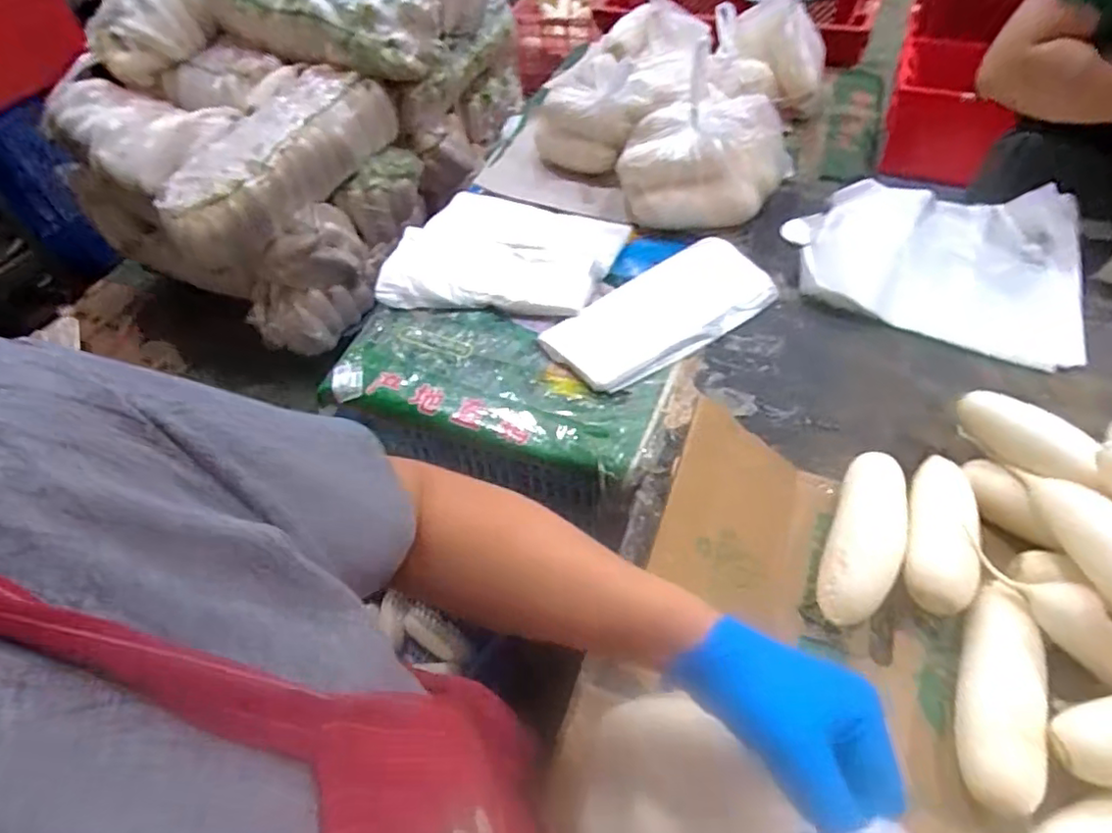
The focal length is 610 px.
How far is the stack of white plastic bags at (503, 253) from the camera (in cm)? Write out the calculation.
Edge pixels: (394, 248), (615, 259)
Actual span: about 33.0 cm
Apparent span = sqrt((615 - 394)^2 + (259 - 248)^2) = 221 px
Distance = focal length * actual span / apparent span = 610 * 33.0 / 221 = 91.1 cm
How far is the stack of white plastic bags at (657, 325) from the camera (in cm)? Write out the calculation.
Edge pixels: (570, 369), (753, 262)
Actual span: about 28.7 cm
Apparent span = sqrt((753 - 570)^2 + (369 - 262)^2) = 212 px
Distance = focal length * actual span / apparent span = 610 * 28.7 / 212 = 82.6 cm
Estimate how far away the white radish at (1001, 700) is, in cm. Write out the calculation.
Edge pixels: (1001, 586), (1001, 816)
Actual span: about 19.3 cm
Apparent span = 816 - 586 = 230 px
Distance = focal length * actual span / apparent span = 610 * 19.3 / 230 = 51.2 cm
